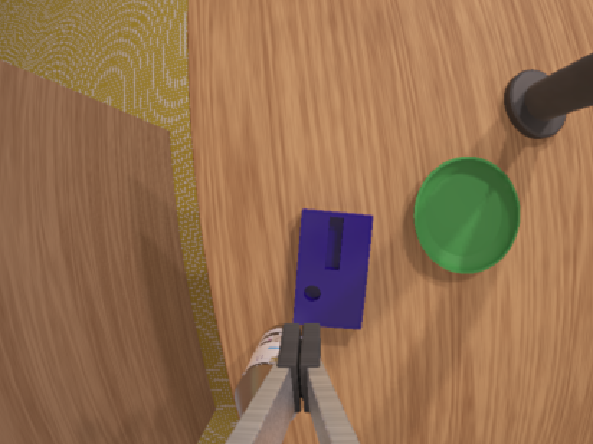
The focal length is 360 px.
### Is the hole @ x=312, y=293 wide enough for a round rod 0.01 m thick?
Yes.

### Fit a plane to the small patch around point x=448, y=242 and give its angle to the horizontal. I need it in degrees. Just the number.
1

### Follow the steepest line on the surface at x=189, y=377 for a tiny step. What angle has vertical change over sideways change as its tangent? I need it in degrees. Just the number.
90

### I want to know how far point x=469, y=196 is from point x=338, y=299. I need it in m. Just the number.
0.19

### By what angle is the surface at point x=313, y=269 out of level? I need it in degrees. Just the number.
0

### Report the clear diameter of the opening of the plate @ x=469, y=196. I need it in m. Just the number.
0.13

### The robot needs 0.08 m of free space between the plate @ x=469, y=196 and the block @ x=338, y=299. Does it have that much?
No.

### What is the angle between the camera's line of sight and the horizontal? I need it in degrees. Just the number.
84

